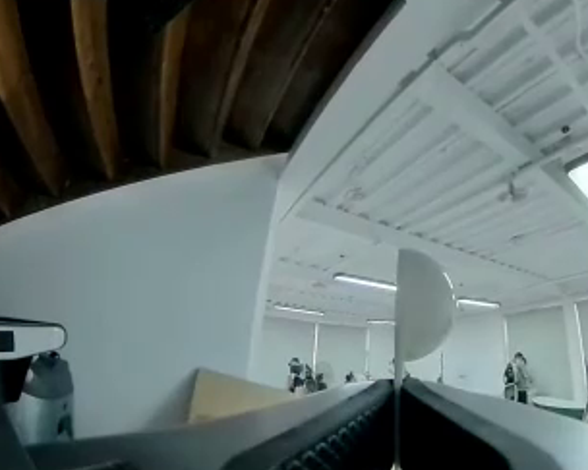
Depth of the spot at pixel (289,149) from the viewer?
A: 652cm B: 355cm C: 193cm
C: 193cm
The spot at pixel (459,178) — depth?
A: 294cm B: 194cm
B: 194cm
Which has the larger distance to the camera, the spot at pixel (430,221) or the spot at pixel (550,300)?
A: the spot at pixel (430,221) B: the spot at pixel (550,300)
B: the spot at pixel (550,300)
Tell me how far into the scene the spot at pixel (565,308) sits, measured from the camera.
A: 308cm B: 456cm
A: 308cm
